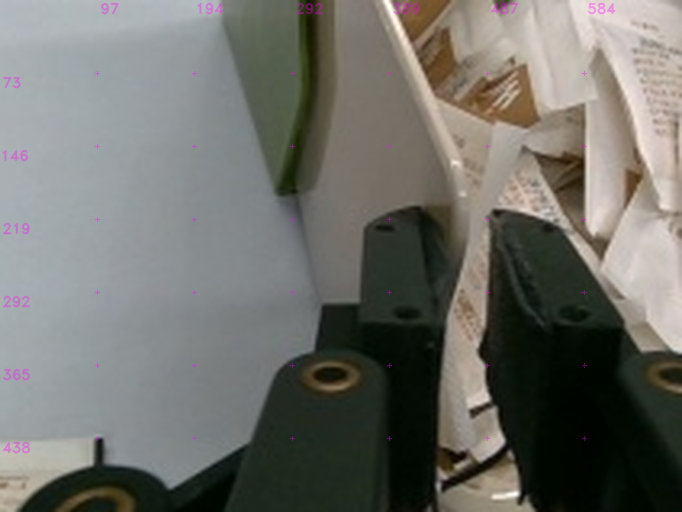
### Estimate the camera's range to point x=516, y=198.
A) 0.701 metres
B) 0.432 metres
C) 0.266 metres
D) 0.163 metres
D

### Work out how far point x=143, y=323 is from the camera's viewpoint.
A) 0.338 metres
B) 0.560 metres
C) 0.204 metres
C

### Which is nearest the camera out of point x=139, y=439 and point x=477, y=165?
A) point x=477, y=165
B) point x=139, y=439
A

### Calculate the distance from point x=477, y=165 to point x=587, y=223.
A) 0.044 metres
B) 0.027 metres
A

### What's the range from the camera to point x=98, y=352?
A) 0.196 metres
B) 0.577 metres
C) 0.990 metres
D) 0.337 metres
A

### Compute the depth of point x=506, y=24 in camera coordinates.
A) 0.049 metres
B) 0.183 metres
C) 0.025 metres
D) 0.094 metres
B

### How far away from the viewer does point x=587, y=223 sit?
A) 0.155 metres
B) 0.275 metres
A

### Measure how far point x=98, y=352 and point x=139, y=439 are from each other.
0.030 metres

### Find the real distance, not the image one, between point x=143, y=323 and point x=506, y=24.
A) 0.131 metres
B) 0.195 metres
A

